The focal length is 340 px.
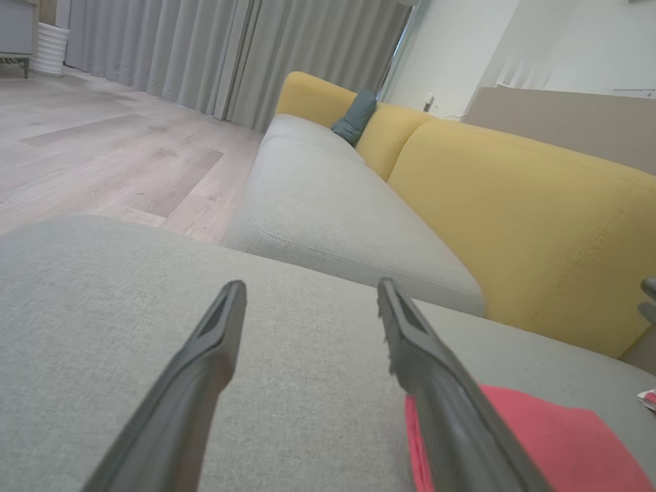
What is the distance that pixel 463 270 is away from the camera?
78.5cm

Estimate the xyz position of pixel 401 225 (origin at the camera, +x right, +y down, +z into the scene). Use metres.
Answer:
(0.185, -0.052, 0.865)

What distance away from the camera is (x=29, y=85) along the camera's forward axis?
2.044 meters

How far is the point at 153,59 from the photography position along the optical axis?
3.147 m

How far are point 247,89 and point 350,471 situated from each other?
3.696m

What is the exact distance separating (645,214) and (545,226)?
0.157 m

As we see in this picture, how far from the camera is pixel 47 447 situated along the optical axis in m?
0.160

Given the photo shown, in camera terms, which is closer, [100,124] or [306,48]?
[100,124]

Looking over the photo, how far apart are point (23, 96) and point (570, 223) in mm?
2652

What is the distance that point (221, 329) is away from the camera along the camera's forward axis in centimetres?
8.2

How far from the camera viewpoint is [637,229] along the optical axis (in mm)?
610

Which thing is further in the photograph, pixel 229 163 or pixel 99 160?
pixel 229 163

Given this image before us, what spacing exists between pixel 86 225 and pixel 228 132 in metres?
2.833

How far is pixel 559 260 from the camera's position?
0.665 m

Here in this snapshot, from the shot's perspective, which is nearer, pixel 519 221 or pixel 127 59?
pixel 519 221

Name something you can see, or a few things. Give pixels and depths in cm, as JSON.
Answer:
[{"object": "yellow backrest", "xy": [542, 225], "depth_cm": 71.9}]

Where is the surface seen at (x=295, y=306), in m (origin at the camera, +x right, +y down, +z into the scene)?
(-0.035, 0.065, 0.353)

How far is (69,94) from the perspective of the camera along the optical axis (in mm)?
2203
